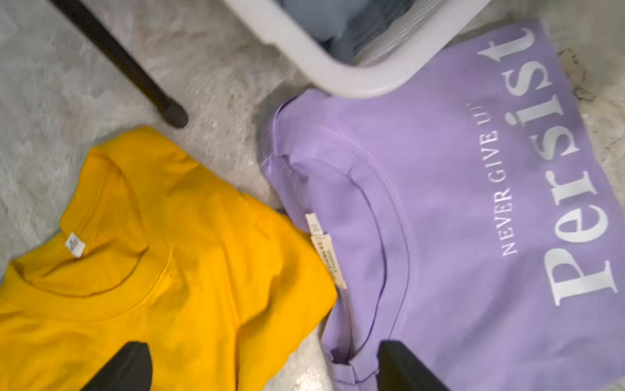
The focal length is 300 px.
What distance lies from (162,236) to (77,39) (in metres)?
0.186

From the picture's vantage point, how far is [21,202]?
0.227 meters

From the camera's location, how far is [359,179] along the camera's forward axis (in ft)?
0.815

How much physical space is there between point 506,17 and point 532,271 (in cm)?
19.1

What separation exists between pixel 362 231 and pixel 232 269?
0.352ft

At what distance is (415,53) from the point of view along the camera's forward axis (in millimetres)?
152

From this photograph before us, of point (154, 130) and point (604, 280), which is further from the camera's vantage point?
point (604, 280)

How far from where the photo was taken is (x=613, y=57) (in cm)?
27.0

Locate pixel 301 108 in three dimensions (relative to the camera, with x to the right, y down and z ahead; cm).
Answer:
(-1.0, -6.1, 22.4)

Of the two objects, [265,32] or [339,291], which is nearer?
[265,32]

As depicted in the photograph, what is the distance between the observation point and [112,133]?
0.768 feet

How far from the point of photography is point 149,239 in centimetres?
21.9

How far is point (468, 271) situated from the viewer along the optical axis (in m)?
0.263

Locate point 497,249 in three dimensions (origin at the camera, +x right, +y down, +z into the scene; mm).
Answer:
(142, 39, 265)

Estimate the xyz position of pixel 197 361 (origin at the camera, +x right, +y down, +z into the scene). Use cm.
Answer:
(-9.1, 12.0, 22.4)

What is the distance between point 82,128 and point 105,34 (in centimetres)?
11.7

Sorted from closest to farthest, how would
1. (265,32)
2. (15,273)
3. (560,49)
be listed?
1. (265,32)
2. (15,273)
3. (560,49)

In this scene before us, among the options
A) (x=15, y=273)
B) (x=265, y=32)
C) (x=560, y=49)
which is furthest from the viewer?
(x=560, y=49)

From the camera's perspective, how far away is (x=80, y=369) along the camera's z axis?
0.216 meters

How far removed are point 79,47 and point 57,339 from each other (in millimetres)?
234

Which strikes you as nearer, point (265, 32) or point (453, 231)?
point (265, 32)

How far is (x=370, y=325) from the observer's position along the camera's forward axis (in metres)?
0.248

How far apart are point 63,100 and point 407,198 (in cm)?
30.8
